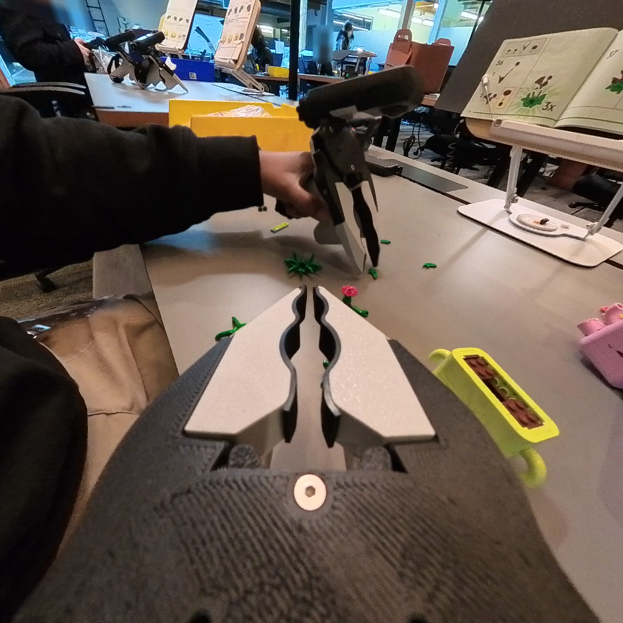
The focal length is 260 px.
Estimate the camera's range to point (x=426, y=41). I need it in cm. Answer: It's 475.0 cm away.
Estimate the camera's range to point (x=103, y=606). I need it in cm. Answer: It's 3.8 cm away.
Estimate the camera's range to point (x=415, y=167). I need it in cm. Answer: It's 71.9 cm away.
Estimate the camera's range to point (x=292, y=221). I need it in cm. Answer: It's 41.5 cm away.
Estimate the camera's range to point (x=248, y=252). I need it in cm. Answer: It's 33.5 cm away.
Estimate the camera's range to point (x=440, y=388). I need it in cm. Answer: It's 7.6 cm away.
